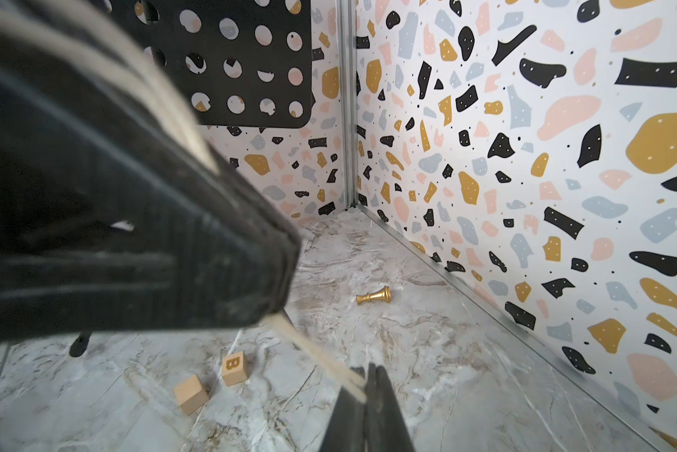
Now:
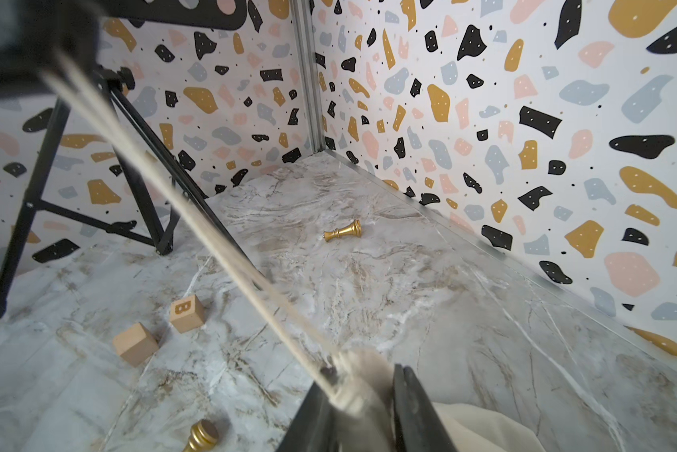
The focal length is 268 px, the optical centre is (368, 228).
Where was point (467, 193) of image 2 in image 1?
[492, 269]
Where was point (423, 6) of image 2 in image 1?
[459, 110]
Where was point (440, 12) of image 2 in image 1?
[474, 117]
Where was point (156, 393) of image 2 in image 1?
[206, 445]
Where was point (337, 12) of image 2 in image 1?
[380, 99]
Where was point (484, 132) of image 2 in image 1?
[510, 220]
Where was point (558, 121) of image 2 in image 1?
[581, 226]
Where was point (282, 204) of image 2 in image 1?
[318, 260]
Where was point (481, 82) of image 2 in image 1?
[508, 179]
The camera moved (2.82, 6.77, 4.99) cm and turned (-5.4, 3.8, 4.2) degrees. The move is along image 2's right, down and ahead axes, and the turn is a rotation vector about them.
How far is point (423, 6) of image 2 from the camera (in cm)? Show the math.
Match in image 1: (459, 110)
Lens distortion: small, but non-square pixels can throw off triangulation
Estimated depth ≈ 40.6 cm
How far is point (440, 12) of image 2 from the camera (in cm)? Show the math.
Match in image 1: (474, 117)
Lens distortion: small, but non-square pixels can throw off triangulation
Estimated depth ≈ 39.2 cm
